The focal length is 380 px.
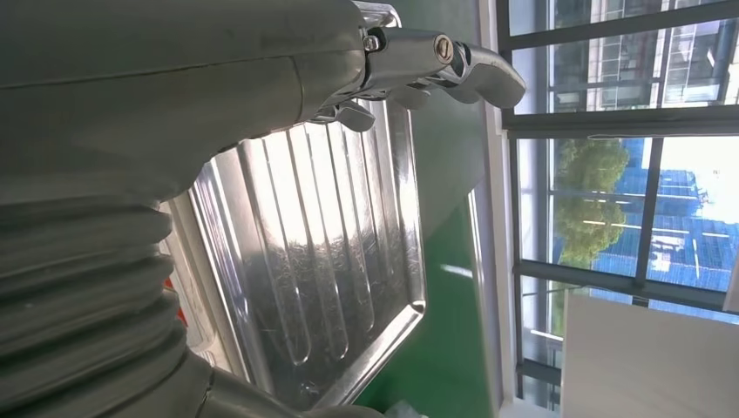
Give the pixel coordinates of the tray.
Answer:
(323, 262)

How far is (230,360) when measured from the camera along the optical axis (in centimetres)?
24.6
